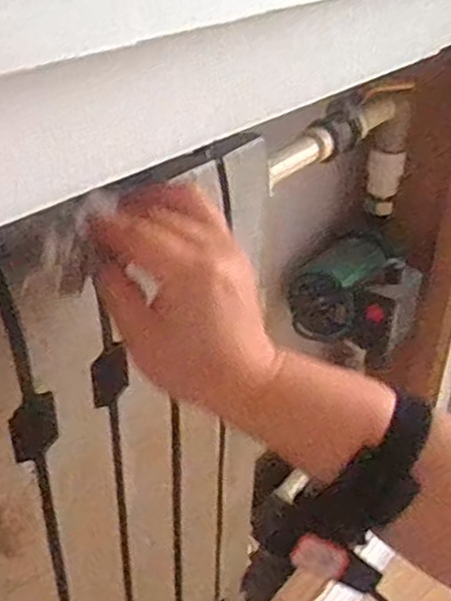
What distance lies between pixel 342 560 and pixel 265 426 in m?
0.089

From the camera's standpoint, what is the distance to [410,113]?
30.61 inches

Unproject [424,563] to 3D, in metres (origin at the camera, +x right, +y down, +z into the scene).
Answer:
(0.110, 0.145, 0.377)

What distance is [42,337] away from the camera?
1.214 ft

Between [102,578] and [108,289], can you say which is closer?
[108,289]

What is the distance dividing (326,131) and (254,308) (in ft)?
1.178

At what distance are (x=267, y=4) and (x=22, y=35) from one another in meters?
0.116

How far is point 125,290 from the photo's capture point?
1.115 feet

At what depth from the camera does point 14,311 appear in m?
0.354

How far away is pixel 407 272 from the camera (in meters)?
0.788

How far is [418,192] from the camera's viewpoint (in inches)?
32.17

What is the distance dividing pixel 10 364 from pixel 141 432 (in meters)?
0.158

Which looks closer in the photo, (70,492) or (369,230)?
(70,492)

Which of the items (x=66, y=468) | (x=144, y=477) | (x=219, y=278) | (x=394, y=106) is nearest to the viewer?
(x=219, y=278)

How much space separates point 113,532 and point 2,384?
197 mm

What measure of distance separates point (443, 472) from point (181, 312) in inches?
6.61

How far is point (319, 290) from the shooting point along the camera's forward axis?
80.2 centimetres

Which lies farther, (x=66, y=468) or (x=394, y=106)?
(x=394, y=106)

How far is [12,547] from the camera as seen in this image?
15.98 inches

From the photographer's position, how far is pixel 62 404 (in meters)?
0.401

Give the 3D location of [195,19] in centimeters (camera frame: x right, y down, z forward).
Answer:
(-1.2, -11.4, 29.2)

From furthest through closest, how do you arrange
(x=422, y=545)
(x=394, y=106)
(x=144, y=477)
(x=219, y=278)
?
1. (x=394, y=106)
2. (x=144, y=477)
3. (x=422, y=545)
4. (x=219, y=278)

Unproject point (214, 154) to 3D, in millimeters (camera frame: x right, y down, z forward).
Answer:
(-7, -96, 466)
